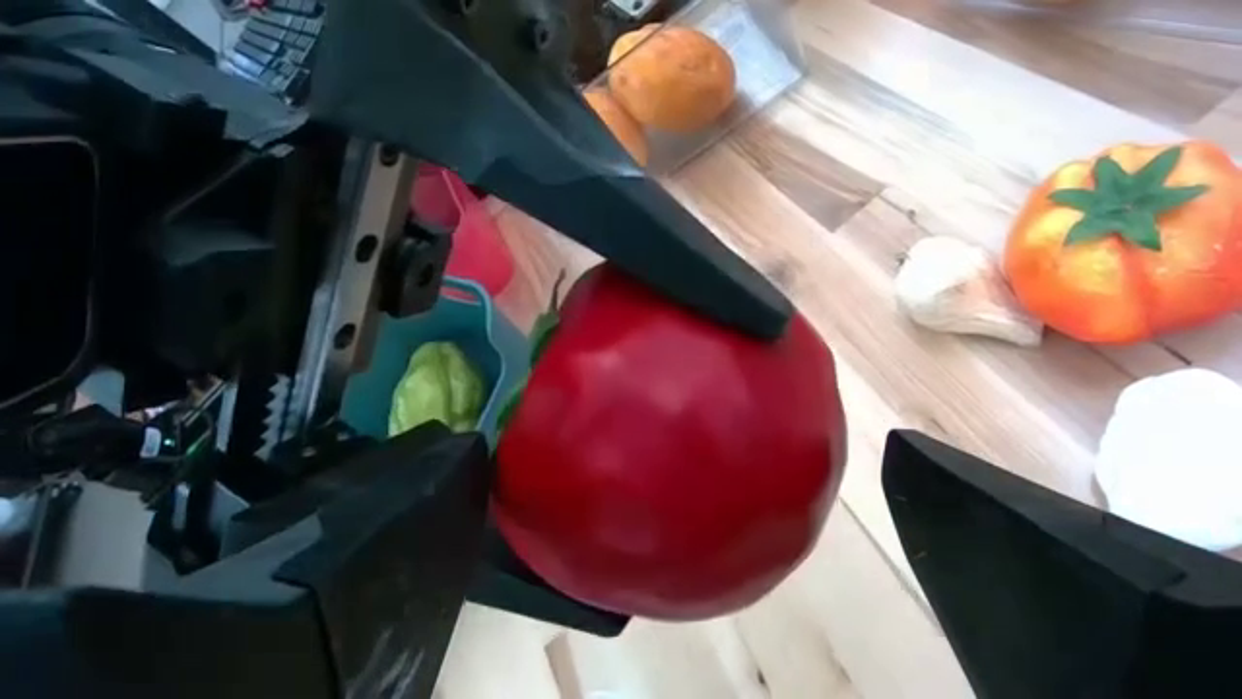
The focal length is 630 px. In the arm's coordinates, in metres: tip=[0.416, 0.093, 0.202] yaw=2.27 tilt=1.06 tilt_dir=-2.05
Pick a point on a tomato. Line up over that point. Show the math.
Tomato: pixel (668, 457)
Where the gripper would land: (688, 462)
Error right in the picture ≈ 0.005 m, ignoring height (the point only appears left of the landing spot because of the viewpoint)
Error up in the picture ≈ -0.006 m
Picture right, in the arm's axes = (cos(yaw), sin(yaw)) = (cos(2.27), sin(2.27)) = (-0.644, 0.765)
Picture up, in the arm's axes = (-sin(yaw), cos(yaw)) = (-0.765, -0.644)
Move = error right × picture right + error up × picture up = 0.005 × (-0.644, 0.765) + (-0.006) × (-0.765, -0.644) = (0.001, 0.008) m
Target = tip + move = (0.416, 0.093) + (0.001, 0.008) = (0.417, 0.101) m
Distance to move = √(0.001² + 0.008²) = 0.008 m
Lined up already (within 0.02 m)? 0.008 < 0.02, so yes
